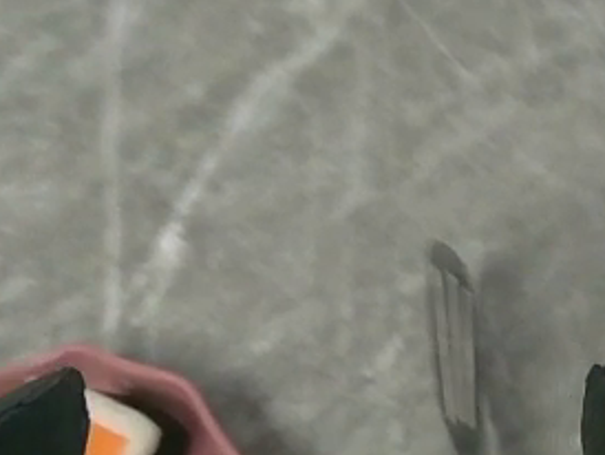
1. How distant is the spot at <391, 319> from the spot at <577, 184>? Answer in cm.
7.5cm
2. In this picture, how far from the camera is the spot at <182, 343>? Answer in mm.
325mm
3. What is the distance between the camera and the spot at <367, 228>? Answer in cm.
30.6cm
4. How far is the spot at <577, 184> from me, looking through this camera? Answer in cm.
27.7cm
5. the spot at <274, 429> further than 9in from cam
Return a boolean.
true
